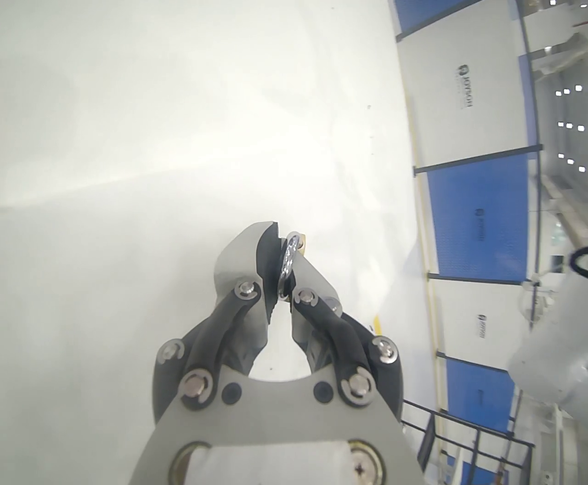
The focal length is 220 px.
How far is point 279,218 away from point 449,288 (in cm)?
370.4

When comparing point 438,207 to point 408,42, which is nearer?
point 408,42

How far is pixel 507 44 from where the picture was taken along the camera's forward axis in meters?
1.68

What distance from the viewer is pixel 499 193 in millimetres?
2234

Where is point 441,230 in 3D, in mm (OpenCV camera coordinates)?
(2018, -150, 2778)

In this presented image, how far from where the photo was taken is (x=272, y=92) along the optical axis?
187mm

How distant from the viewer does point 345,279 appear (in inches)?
11.08

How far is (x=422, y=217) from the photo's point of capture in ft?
9.36

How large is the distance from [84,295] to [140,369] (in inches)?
2.00

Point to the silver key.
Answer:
(288, 262)

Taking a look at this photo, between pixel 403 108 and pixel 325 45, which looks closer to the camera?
pixel 325 45

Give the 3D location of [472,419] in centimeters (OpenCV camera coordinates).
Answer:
(339.3, 321.8, 361.7)

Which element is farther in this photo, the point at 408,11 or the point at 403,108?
the point at 408,11

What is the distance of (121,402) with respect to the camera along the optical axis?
0.11 metres

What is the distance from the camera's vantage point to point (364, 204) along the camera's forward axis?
32.1cm

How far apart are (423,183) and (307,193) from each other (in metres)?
3.07

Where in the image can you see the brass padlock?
(303, 245)

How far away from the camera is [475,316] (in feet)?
9.57

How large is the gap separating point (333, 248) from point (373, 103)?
0.856 feet
